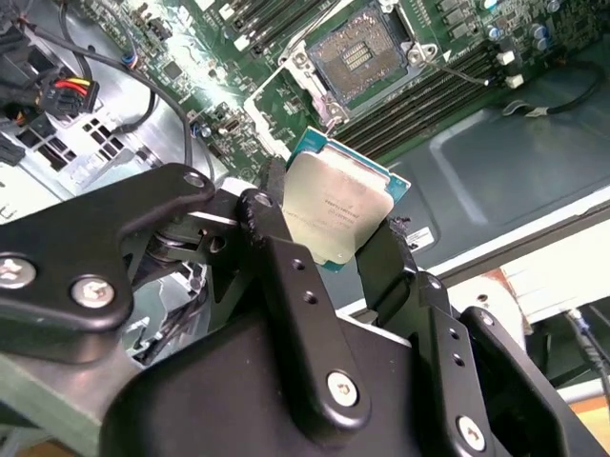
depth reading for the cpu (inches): 5.7
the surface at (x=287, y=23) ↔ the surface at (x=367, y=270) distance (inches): 8.0
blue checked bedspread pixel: can't see any blue checked bedspread
